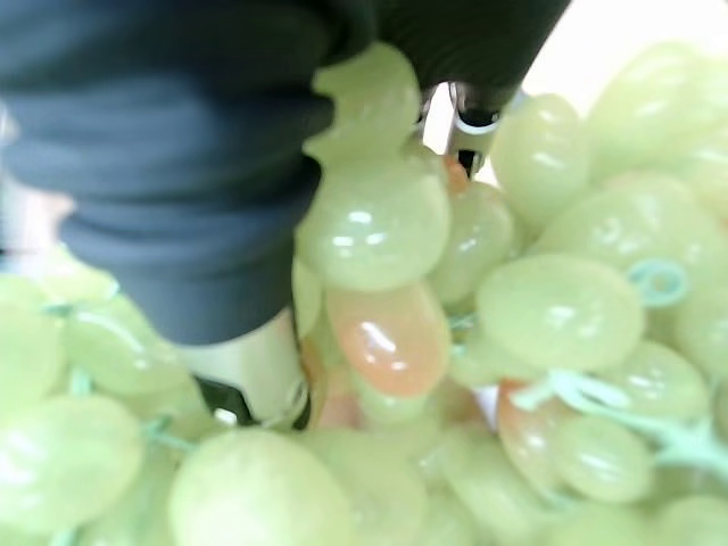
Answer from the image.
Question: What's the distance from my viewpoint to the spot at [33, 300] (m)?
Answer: Depth: 0.084 m.

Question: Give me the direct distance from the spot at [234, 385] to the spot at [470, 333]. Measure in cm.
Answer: They're about 6.4 cm apart.

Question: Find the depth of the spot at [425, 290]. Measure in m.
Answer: 0.083 m, roughly.

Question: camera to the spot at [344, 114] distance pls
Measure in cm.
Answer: Maybe 7.1 cm.

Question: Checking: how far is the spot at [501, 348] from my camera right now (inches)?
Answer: Around 3.7 in.

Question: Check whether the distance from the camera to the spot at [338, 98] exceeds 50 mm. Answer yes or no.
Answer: Yes

